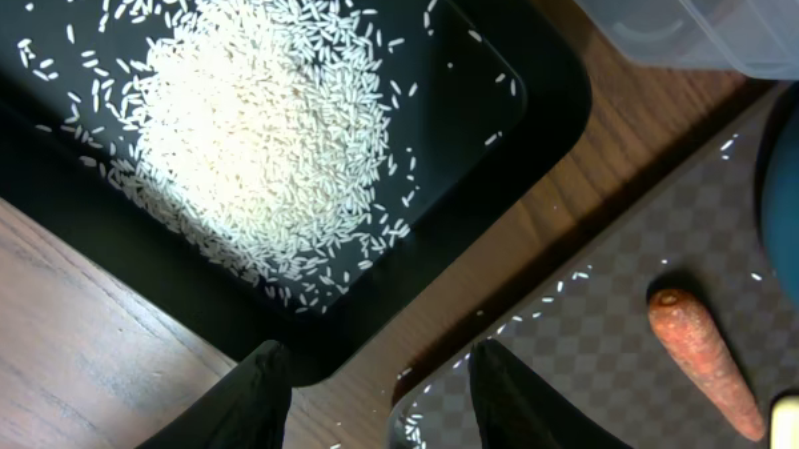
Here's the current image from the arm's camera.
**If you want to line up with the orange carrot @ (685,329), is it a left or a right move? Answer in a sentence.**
The lateral correction needed for the orange carrot @ (685,329) is to the right.

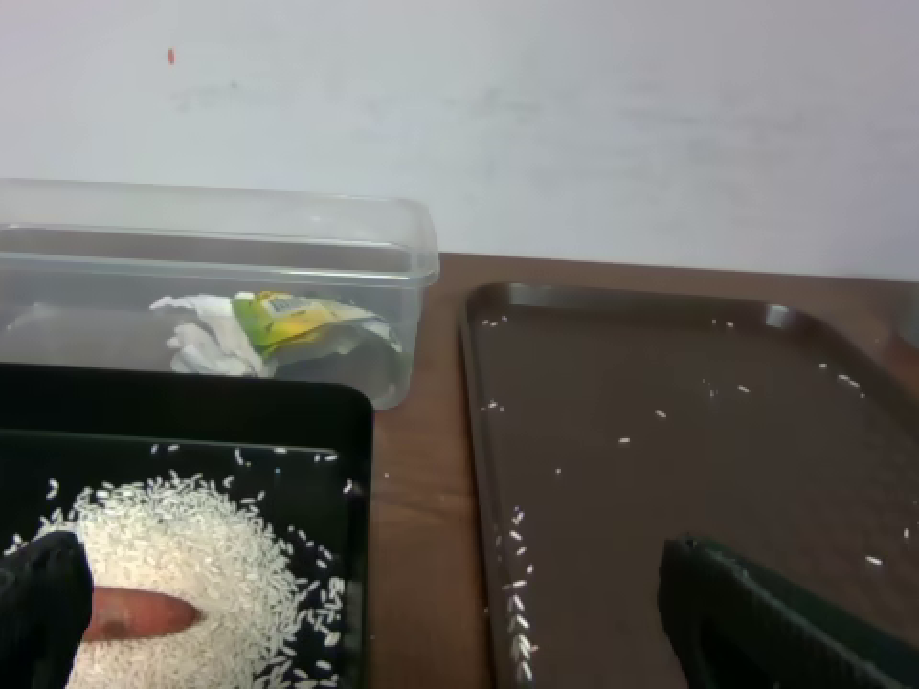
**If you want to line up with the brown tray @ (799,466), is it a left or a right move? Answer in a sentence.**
The lateral correction needed for the brown tray @ (799,466) is to the right.

